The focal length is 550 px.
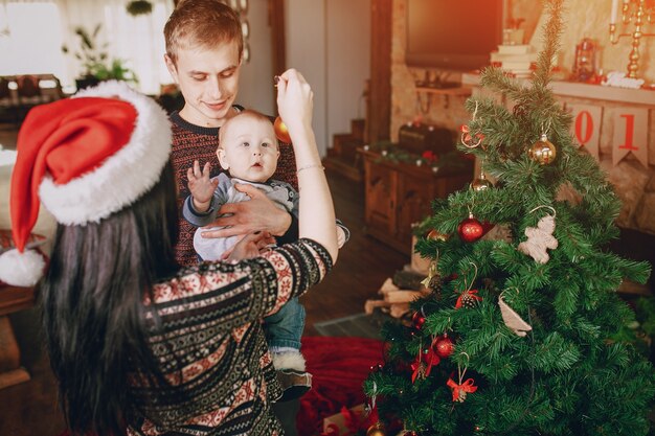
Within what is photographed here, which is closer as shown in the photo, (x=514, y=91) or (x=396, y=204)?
(x=514, y=91)

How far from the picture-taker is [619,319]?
1.55 meters

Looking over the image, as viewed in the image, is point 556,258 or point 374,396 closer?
point 556,258

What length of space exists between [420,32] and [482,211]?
321cm

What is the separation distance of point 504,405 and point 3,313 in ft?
8.17

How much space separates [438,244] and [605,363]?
0.58 metres

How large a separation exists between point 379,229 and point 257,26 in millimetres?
4892

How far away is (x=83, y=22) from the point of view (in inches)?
417

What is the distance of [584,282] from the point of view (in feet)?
4.75

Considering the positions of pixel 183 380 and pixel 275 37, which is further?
pixel 275 37

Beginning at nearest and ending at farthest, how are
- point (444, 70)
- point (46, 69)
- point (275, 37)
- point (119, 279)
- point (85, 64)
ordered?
point (119, 279)
point (444, 70)
point (275, 37)
point (85, 64)
point (46, 69)

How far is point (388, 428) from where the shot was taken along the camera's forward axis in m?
2.00

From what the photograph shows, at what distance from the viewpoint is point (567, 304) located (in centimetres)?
143

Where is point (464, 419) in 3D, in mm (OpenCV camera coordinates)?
(414, 612, 1652)

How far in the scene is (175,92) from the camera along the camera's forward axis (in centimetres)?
690

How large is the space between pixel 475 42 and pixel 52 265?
11.4 ft

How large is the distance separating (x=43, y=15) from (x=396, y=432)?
11.6 metres

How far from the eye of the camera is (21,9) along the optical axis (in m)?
10.8

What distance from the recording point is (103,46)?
412 inches

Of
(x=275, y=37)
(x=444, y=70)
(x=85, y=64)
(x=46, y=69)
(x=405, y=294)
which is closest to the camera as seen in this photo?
(x=405, y=294)

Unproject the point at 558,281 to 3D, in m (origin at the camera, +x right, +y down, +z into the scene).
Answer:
(0.61, 0.17, 1.45)

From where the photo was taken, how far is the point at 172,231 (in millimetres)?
990

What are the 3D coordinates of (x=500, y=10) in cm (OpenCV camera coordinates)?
(114, -136, 358)
